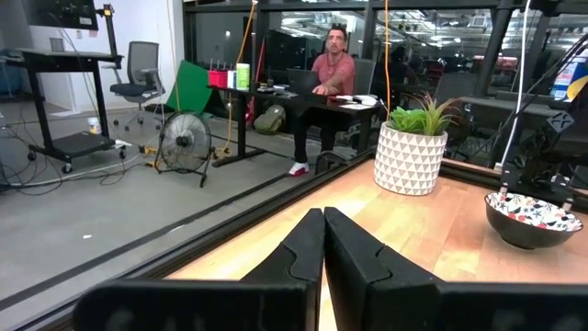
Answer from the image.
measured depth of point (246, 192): 7.8 feet
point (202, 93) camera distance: 11.4 feet
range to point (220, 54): 12.6 feet
